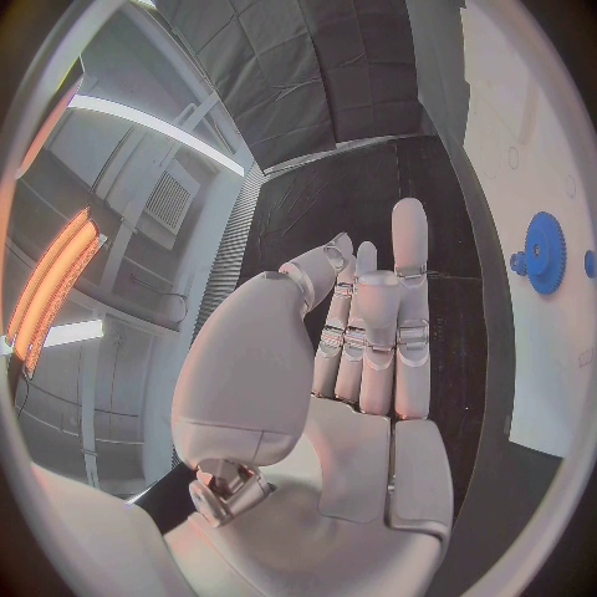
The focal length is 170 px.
Which lies at the greater depth: the surface at 188,173 or the surface at 285,143?
the surface at 188,173
Looking at this photo, would you say the surface at 239,154 is nearer to the camera than the surface at 289,195? (Y/N)
N
Depth reading at the surface at 235,205?
1.46 meters
Guess how far the surface at 311,169 is from the lens.
1.15 meters
